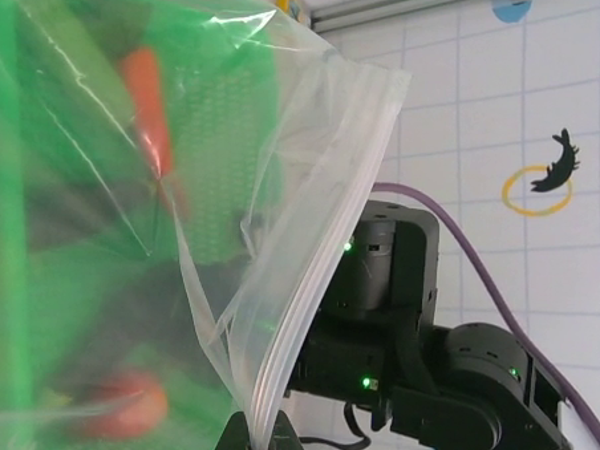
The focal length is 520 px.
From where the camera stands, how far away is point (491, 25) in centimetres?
76.1

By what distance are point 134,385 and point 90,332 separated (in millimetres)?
53

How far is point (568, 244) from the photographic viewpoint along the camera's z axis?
0.69 metres

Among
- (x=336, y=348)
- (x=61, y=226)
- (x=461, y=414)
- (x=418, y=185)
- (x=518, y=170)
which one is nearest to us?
(x=461, y=414)

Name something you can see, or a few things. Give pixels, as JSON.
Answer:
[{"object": "zipper strip", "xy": [336, 238]}]

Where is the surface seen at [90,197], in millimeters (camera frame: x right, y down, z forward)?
(-154, -21, 373)

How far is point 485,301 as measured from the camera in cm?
71.5

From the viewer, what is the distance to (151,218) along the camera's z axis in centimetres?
40.9

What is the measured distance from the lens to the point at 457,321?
0.72 metres

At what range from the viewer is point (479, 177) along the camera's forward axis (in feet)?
2.43

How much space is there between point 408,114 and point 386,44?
0.12 meters

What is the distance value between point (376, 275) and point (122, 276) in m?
0.20

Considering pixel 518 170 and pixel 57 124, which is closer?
pixel 57 124

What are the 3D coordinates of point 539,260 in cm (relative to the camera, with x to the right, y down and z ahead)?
(30.7, 4.7, 69.7)

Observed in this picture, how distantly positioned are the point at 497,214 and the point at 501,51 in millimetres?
225

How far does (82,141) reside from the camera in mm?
371

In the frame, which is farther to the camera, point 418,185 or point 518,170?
point 418,185

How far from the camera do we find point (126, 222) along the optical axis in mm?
395
